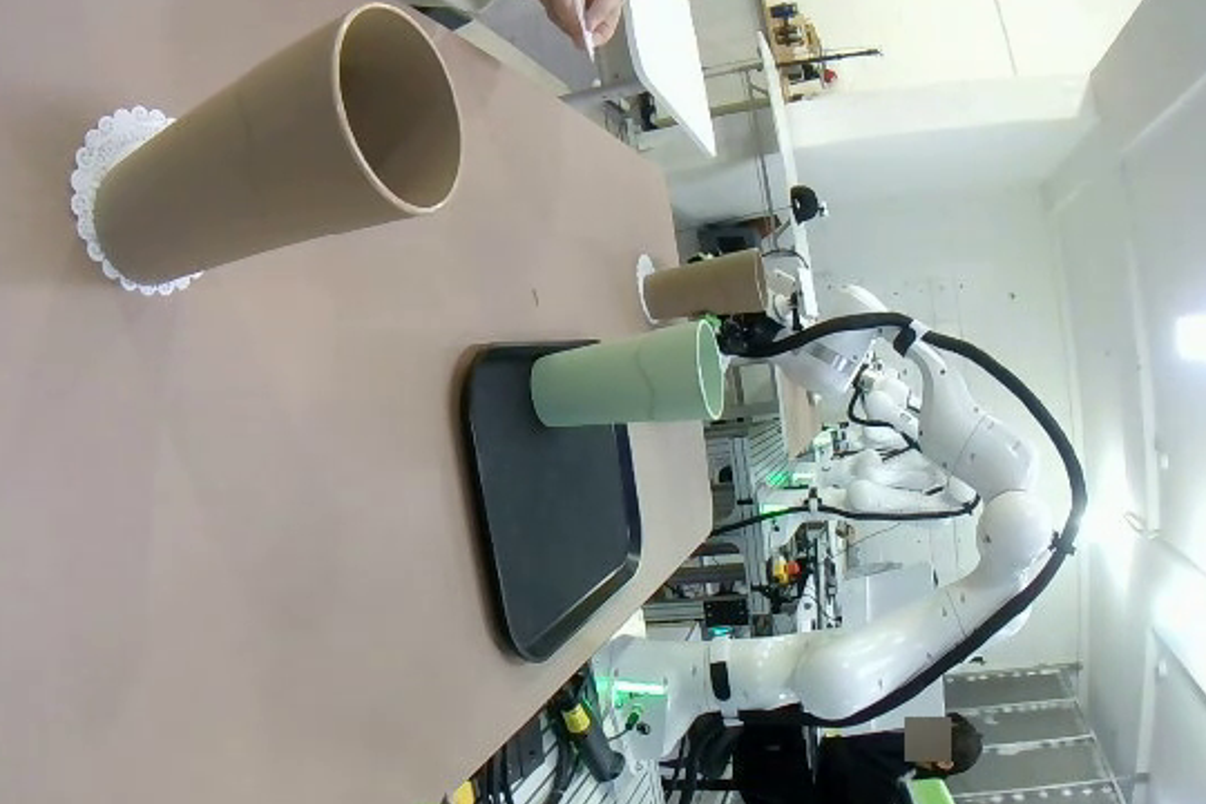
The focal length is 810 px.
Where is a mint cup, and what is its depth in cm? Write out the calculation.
Location: (662, 374)
Edge pixels: (624, 340), (630, 422)
Span in the image = √((630 - 624)² + (422 - 340)²) = 82 px
Physical span ≈ 7.0 cm
Depth = focal length × physical span / span in the image = 810 × 7.0 / 82 = 69.1 cm
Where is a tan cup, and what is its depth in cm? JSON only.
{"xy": [333, 139], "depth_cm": 23.6}
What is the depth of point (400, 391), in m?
0.521
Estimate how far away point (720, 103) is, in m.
3.999
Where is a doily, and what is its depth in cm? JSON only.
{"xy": [121, 132], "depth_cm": 29.4}
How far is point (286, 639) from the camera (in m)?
0.403
